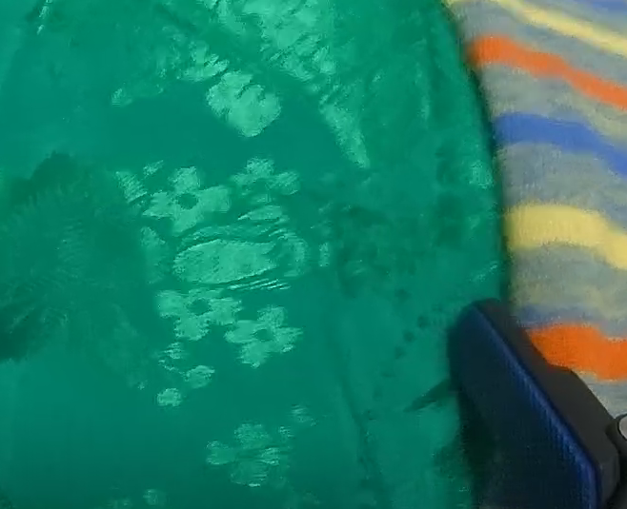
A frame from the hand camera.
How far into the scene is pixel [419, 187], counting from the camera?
0.147 meters.
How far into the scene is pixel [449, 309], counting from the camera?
0.134 meters.
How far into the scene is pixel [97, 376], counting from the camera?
0.110 meters.
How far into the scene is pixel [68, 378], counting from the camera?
0.108 meters.
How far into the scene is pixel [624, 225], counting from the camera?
0.152 meters.
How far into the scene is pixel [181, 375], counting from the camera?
0.114 meters.
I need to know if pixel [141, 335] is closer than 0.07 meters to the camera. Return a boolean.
False
